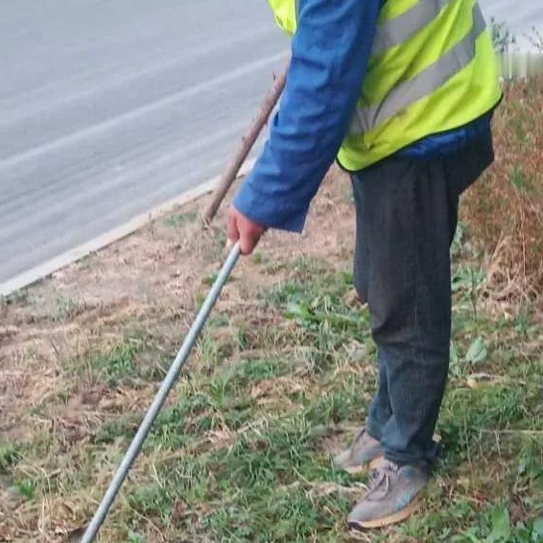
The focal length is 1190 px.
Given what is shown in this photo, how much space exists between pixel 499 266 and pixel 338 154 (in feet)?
5.16

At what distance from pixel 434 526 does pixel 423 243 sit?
723 millimetres

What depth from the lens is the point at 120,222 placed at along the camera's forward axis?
5753mm

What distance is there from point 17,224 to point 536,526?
11.8ft

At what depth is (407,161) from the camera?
2.73 metres

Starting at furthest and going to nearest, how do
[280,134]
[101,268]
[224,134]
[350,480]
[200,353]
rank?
[224,134], [101,268], [200,353], [350,480], [280,134]

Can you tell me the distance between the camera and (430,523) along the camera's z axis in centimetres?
301

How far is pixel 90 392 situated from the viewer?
153 inches

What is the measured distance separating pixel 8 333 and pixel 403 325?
2026 mm

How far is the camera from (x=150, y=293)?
185 inches

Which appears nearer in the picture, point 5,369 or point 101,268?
point 5,369

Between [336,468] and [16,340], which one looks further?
[16,340]

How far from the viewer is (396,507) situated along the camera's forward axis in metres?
3.07

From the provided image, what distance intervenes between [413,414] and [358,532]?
1.07 feet

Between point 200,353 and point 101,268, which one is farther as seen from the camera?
point 101,268

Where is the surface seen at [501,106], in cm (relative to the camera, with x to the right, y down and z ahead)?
(91, -65, 470)

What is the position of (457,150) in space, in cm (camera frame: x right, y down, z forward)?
(43, -28, 273)

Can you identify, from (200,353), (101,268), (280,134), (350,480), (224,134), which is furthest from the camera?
(224,134)

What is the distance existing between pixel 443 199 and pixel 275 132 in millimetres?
464

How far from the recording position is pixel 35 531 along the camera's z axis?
319 centimetres

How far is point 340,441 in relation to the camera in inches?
137

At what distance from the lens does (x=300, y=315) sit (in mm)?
4213

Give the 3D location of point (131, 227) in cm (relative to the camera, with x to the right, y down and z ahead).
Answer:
(-64, -20, 546)
